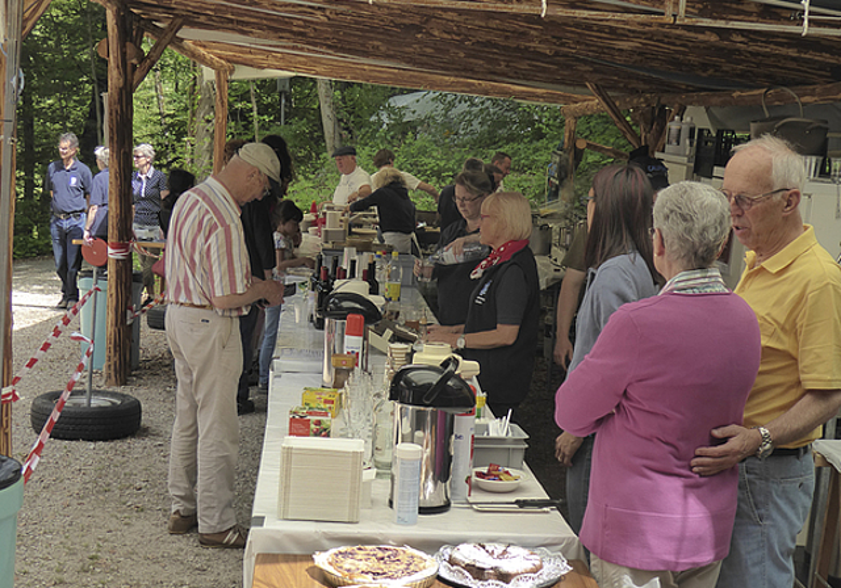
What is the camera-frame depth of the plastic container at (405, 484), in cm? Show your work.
Opposite edges: (409, 442), (403, 525)
True span across the view: about 22.6 cm
Span in pixels = sqrt((409 - 403)^2 + (525 - 442)^2) = 83 px
Focal length: about 840 px
Depth = focal length * true span / span in pixels = 840 * 22.6 / 83 = 228.7 cm
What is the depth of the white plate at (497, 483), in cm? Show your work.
Opposite edges: (472, 479), (522, 480)
True span across the view: about 15.8 cm
Span in pixels = sqrt((522 - 472)^2 + (480 - 479)^2) = 50 px
Depth = focal length * true span / span in pixels = 840 * 15.8 / 50 = 265.4 cm
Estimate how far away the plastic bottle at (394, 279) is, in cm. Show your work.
Opposite edges: (396, 251), (389, 300)
True span across the view: about 38.4 cm
Span in pixels = sqrt((396 - 389)^2 + (300 - 251)^2) = 49 px
Depth = focal length * true span / span in pixels = 840 * 38.4 / 49 = 658.3 cm
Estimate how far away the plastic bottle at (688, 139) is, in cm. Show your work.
Opposite edges: (689, 117), (686, 155)
True span across the view: about 32.2 cm
Span in pixels = sqrt((689 - 686)^2 + (155 - 117)^2) = 38 px
Depth = focal length * true span / span in pixels = 840 * 32.2 / 38 = 711.8 cm
